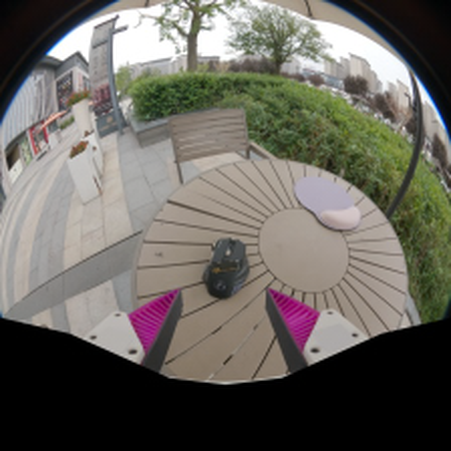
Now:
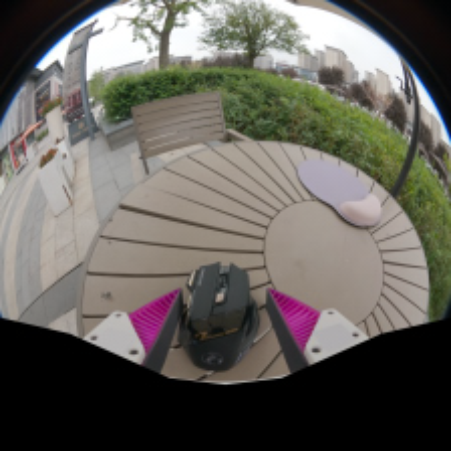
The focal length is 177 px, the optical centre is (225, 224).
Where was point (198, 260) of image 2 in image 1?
[218, 237]
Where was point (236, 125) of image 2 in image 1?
[260, 134]
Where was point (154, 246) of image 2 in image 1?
[192, 228]
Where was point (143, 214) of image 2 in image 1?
[185, 208]
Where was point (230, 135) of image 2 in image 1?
[252, 147]
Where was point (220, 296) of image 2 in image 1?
[228, 252]
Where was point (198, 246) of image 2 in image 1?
[219, 230]
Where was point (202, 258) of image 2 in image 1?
[221, 236]
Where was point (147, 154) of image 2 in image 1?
[181, 159]
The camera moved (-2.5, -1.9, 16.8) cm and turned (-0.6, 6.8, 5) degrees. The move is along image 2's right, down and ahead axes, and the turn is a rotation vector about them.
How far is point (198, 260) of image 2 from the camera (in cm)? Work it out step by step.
Same point in image 1: (218, 237)
Lens distortion: small
Corrected for the turn = (218, 237) rotated by (0.6, -6.8, -5) degrees = (198, 237)
Parallax in y = 237 - 260 = -23 px
Pixels from centre = 237 - 224 = 13 px
Depth = (focal length · move down - pixels from centre · move ahead) / parallax = (177 · (-1.9) - 13 · 16.8) / (-23) = (-336.3 - 218.4) / (-23) = -554.7 / (-23) = 24.1 cm
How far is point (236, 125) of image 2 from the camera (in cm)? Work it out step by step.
Same point in image 1: (260, 134)
Lens distortion: too large to triangulate
Depth by eye ≈ 204.6 cm
